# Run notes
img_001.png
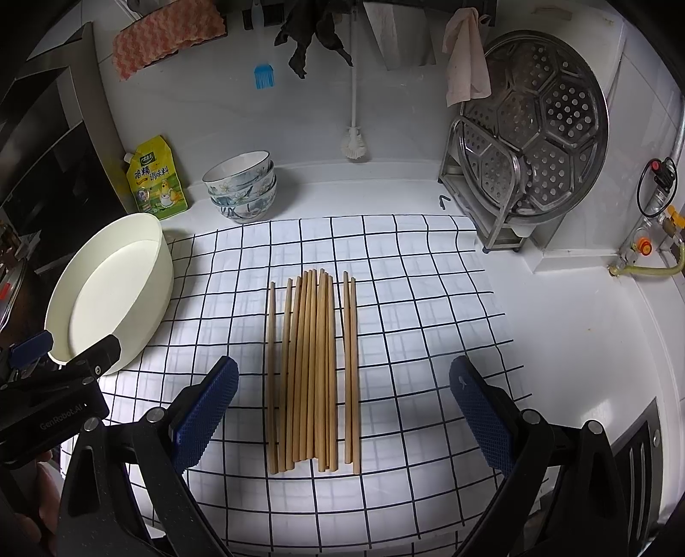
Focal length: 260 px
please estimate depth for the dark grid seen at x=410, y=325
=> 30.7 cm
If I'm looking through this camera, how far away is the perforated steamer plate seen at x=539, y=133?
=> 22.5 cm
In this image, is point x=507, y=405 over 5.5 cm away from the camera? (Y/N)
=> Y
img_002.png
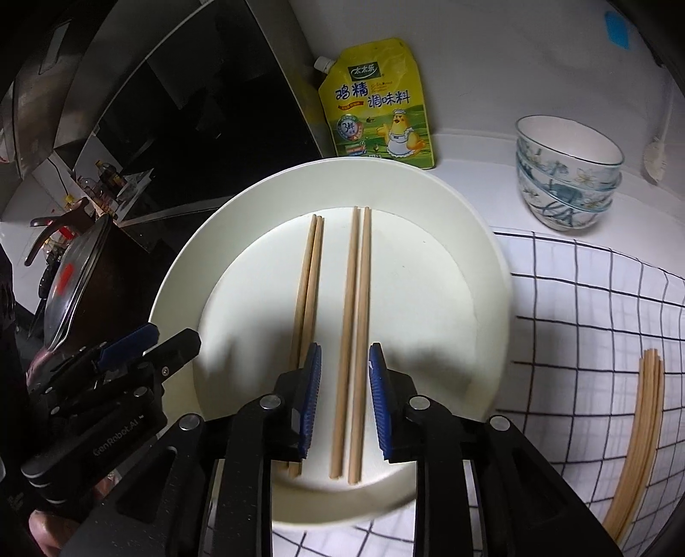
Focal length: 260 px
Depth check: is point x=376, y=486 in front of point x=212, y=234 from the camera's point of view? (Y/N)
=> Y
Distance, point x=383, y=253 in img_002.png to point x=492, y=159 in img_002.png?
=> 21.6 cm
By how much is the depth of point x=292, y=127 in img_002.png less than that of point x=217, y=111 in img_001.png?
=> 9.6 cm
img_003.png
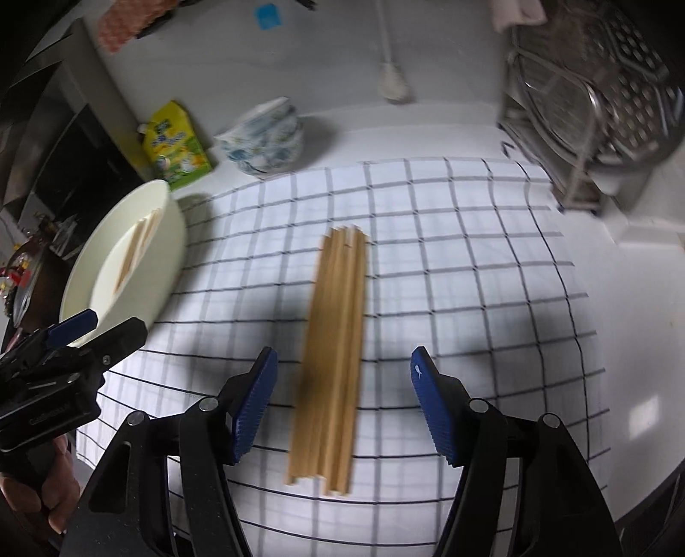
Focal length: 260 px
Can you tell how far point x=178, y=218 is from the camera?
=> 29.4 cm
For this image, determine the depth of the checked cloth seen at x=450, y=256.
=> 23.3 cm
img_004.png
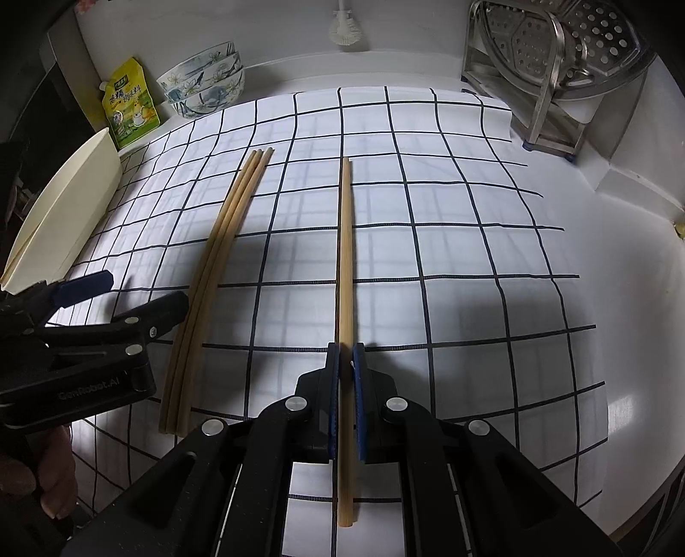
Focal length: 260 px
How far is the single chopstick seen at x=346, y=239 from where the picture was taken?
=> 15.6 cm
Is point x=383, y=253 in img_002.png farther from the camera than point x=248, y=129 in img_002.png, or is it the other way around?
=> Point x=248, y=129 in img_002.png
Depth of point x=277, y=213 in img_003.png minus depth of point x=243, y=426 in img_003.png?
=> 23.1 cm
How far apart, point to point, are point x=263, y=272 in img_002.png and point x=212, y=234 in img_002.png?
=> 7.0 cm
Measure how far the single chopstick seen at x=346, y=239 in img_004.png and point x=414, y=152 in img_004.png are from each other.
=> 10.8 cm
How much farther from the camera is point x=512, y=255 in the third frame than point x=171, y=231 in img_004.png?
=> 3.6 cm
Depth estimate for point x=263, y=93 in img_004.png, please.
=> 30.0 cm
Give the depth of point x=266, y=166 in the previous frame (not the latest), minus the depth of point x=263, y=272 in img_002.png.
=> 5.7 cm
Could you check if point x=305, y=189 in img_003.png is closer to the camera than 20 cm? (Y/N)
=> N
